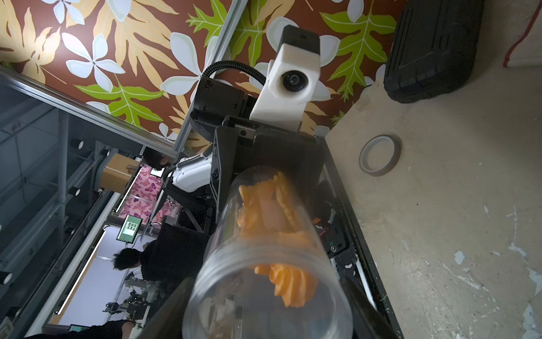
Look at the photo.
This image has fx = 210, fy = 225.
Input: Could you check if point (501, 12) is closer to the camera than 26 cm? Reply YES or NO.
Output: NO
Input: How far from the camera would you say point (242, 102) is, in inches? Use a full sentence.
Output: Point (242, 102) appears at a camera distance of 10.6 in.
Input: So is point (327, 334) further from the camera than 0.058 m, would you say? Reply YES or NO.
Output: YES
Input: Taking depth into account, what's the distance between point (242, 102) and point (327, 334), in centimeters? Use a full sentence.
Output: The actual distance between point (242, 102) and point (327, 334) is close to 24.4 cm.
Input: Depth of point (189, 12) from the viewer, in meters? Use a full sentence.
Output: From the viewpoint of this photo, point (189, 12) is 0.504 m away.
